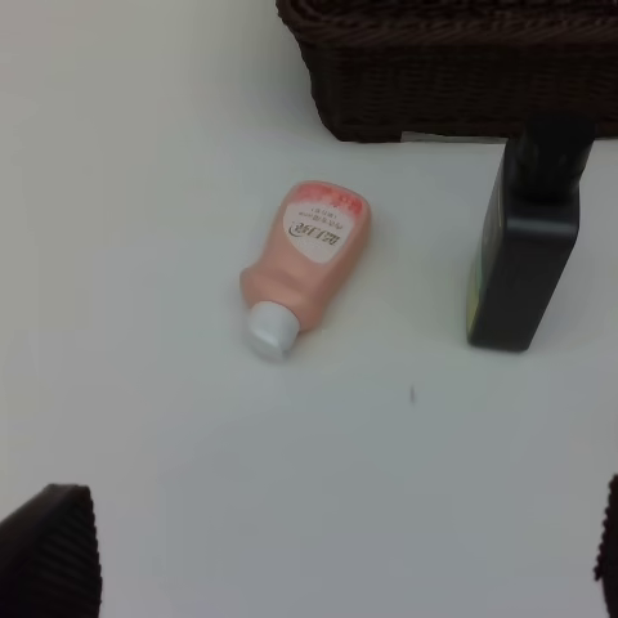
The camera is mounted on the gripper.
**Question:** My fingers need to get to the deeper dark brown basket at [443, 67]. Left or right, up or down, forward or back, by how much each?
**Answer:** Expressed in the hand's own frame, the displacement to the deeper dark brown basket is 7cm to the right, 3cm up and 39cm forward.

